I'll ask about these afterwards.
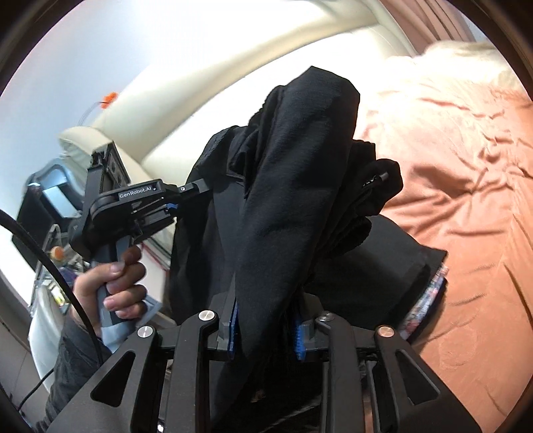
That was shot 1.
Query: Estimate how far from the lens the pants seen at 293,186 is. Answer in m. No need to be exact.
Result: 0.08
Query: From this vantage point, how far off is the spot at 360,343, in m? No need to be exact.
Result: 0.06
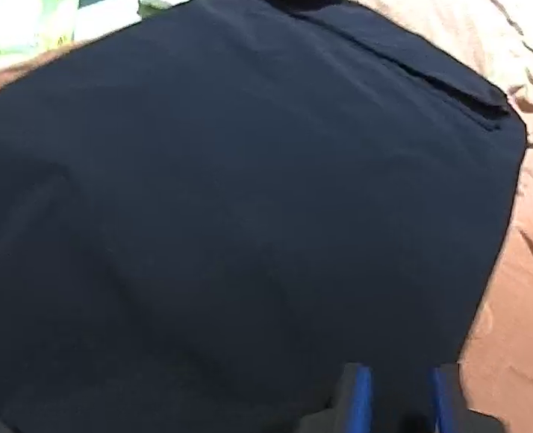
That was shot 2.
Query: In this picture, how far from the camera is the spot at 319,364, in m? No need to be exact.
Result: 0.12
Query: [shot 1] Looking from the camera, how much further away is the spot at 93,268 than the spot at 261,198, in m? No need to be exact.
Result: 0.06
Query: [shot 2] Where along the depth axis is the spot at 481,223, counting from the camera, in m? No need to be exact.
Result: 0.17
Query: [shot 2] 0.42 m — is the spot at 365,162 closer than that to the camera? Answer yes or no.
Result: yes
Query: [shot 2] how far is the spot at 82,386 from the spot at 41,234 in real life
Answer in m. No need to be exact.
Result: 0.05
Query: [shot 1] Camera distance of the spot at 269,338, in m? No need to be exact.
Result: 0.08
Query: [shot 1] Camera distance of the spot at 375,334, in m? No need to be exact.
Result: 0.06
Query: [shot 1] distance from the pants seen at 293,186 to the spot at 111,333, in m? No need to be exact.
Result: 0.20
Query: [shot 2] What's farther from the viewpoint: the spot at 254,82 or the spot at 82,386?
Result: spot at 254,82
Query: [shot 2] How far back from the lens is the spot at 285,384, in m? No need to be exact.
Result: 0.12
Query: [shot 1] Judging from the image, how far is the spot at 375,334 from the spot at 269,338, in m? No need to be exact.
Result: 0.04
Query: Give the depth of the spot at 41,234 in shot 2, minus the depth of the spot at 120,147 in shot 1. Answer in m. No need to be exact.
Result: -0.35
